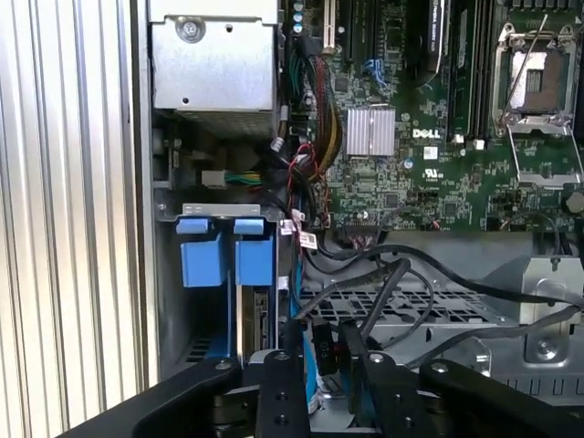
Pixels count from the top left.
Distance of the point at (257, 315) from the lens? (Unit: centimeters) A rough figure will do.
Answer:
22 centimeters
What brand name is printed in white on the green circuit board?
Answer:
The white lettering on the board reads DELL.
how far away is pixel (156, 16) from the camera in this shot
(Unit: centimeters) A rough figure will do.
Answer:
18 centimeters
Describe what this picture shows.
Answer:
A black gripper reaches into an open computer case containing a green circuit board, bundles of cables, a metal box and two blue plastic pieces, with a ridged pale surface to the left.
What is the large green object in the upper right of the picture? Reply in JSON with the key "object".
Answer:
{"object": "motherboard"}
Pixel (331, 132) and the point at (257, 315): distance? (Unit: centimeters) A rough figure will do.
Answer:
14 centimeters
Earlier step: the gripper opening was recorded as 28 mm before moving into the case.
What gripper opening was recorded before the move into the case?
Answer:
The recorded gripper opening was 28 mm.
